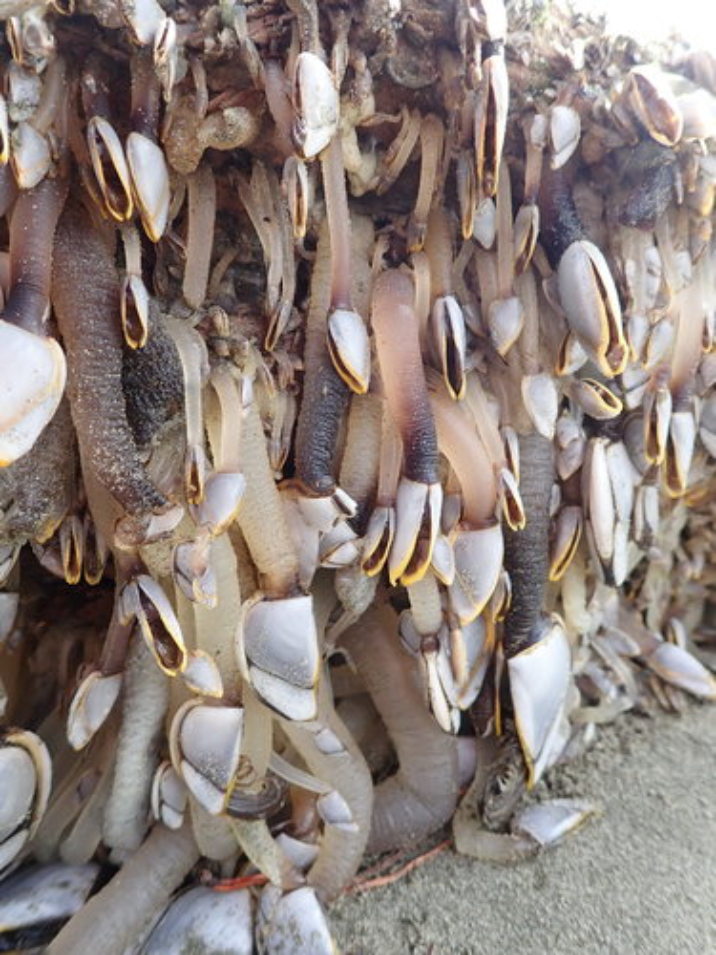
Estimate the camera's range to the gooseneck barnacle at <98, 360>. Give it in cm.

28

